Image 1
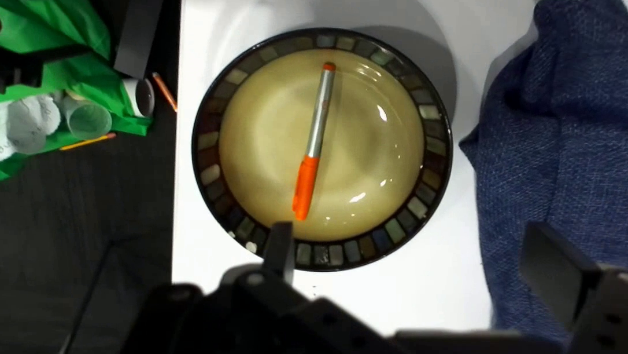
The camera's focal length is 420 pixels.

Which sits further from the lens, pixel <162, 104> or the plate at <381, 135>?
pixel <162, 104>
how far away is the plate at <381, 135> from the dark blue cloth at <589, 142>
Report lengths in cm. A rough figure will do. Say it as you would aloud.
seventeen centimetres
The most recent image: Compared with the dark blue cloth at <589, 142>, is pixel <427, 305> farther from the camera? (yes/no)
yes
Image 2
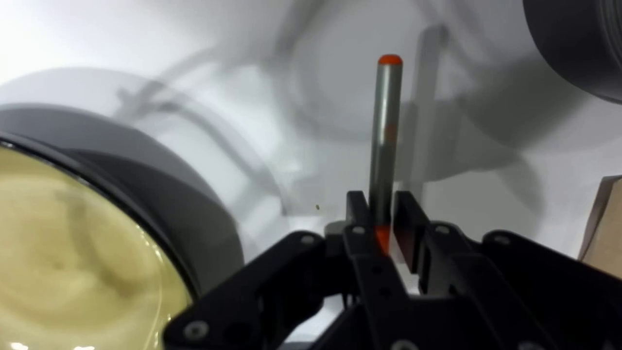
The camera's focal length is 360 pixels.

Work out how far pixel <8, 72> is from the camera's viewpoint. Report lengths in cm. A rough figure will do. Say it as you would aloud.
seventeen centimetres
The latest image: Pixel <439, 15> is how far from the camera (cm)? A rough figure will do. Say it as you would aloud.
eighteen centimetres
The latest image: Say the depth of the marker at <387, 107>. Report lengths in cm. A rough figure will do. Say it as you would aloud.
fifteen centimetres
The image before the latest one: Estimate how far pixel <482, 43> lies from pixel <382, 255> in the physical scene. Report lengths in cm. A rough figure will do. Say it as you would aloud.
twenty centimetres
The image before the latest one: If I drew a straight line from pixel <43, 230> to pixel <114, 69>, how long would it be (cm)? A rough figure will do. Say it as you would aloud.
fifty-one centimetres
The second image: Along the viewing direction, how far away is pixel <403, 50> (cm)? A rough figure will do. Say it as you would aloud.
nineteen centimetres
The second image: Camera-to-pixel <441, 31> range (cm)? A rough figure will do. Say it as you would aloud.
eighteen centimetres
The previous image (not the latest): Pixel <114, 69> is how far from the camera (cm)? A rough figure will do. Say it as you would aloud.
ninety-four centimetres
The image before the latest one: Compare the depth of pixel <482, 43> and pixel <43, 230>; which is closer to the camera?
pixel <482, 43>
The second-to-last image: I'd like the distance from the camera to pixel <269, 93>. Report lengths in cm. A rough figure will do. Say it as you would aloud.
thirty-five centimetres
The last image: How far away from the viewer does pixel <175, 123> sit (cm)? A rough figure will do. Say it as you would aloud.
nineteen centimetres
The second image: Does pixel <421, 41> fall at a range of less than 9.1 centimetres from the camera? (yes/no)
no
